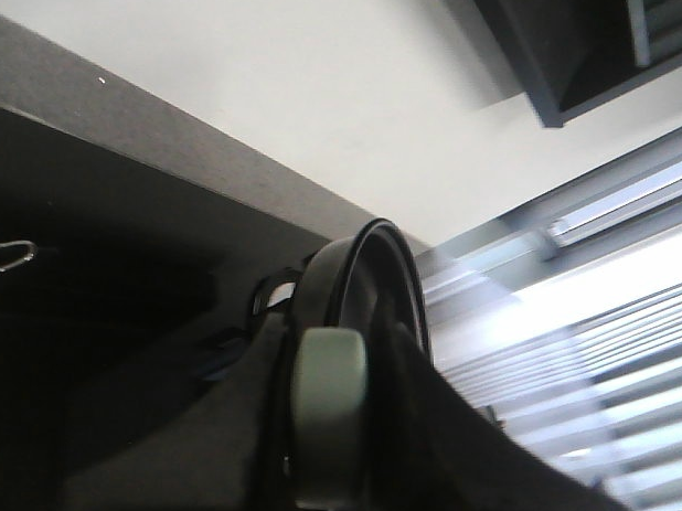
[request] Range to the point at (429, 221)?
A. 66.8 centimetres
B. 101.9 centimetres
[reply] B. 101.9 centimetres
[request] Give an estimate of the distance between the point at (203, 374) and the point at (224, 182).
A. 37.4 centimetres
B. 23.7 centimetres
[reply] B. 23.7 centimetres
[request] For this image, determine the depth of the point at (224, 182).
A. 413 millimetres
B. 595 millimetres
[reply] B. 595 millimetres
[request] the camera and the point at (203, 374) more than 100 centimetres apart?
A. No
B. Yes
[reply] A. No
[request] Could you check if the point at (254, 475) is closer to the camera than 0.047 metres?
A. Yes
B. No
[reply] B. No
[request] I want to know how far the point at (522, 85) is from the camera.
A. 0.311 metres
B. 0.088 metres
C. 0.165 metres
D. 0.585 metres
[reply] D. 0.585 metres
